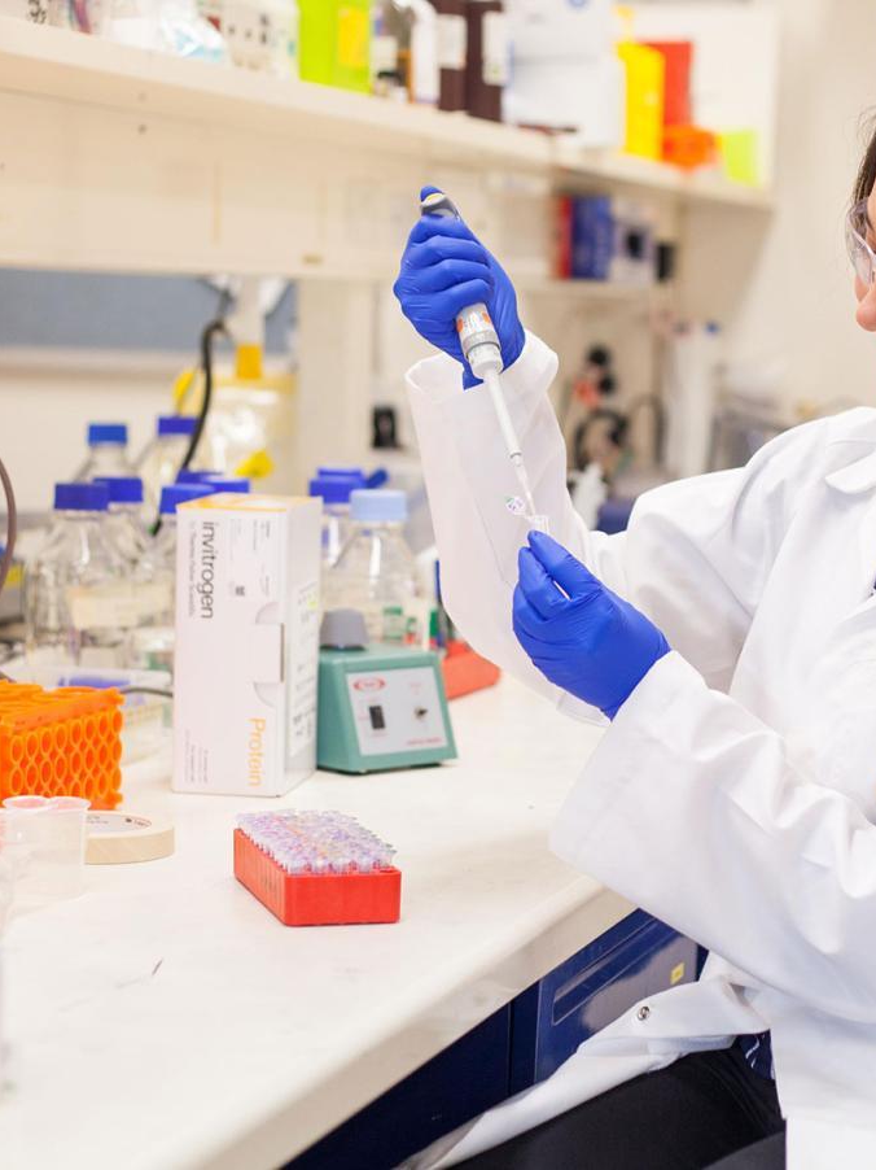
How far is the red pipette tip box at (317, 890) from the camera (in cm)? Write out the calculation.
Edges: (232, 871), (401, 910)
Physical size ~ 13.1 cm
Apparent size = sqrt((401 - 232)**2 + (910 - 871)**2) = 173 px
Focal length ~ 1800 px
Depth = focal length * physical size / apparent size = 1800 * 13.1 / 173 = 136.3 cm
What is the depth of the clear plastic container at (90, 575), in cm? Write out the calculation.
Edges: (83, 481), (79, 667)
Physical size ~ 22.0 cm
Apparent size = sqrt((83 - 79)**2 + (667 - 481)**2) = 186 px
Depth = focal length * physical size / apparent size = 1800 * 22.0 / 186 = 212.9 cm
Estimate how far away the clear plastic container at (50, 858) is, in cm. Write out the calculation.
Edges: (39, 796), (39, 907)
Physical size ~ 8.6 cm
Apparent size = 907 - 796 = 111 px
Depth = focal length * physical size / apparent size = 1800 * 8.6 / 111 = 139.5 cm
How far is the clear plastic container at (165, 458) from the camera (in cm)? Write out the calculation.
Edges: (190, 415), (149, 492)
Physical size ~ 12.8 cm
Apparent size = sqrt((190 - 149)**2 + (492 - 415)**2) = 87 px
Depth = focal length * physical size / apparent size = 1800 * 12.8 / 87 = 264.8 cm
